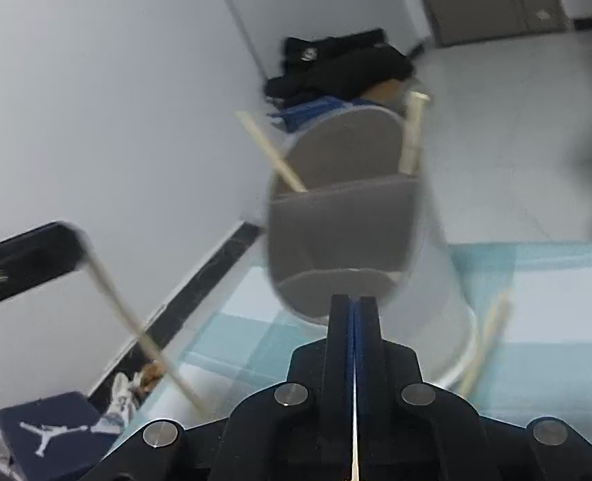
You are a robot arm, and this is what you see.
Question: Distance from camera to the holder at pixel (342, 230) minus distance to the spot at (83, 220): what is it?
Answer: roughly -2.4 feet

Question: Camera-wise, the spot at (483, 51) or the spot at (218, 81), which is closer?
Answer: the spot at (218, 81)

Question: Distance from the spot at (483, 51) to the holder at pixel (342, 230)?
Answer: roughly 7.6 feet

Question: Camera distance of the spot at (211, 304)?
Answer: roughly 4.1 feet

